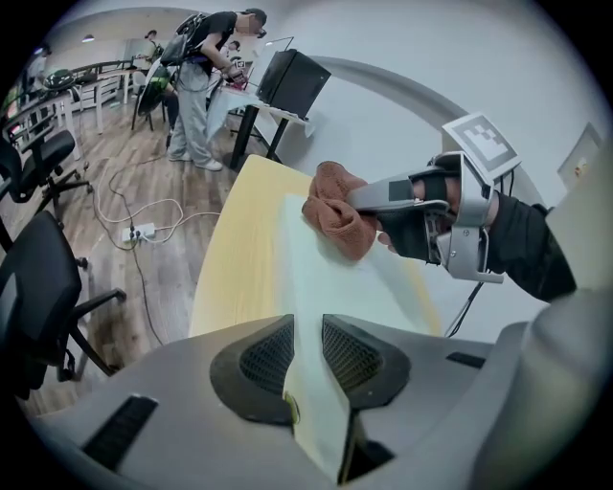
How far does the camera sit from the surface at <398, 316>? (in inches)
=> 5.9 inches
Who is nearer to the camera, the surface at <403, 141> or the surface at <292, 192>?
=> The surface at <292, 192>
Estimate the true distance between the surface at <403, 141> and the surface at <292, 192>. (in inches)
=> 42.0 inches
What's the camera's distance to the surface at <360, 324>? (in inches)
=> 3.4 inches
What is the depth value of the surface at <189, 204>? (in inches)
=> 36.1 inches
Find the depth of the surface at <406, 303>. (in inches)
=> 6.5 inches
